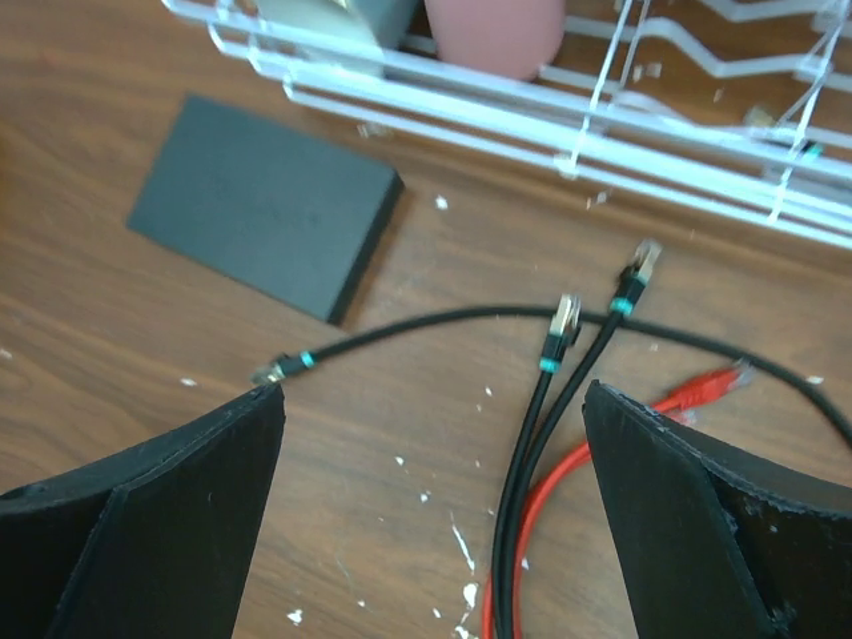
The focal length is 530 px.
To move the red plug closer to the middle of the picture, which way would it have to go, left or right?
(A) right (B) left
B
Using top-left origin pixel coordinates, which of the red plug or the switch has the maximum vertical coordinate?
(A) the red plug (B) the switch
A
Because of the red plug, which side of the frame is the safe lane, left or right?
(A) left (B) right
A
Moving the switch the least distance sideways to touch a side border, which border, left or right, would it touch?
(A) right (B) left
B
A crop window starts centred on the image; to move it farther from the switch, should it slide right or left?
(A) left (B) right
B
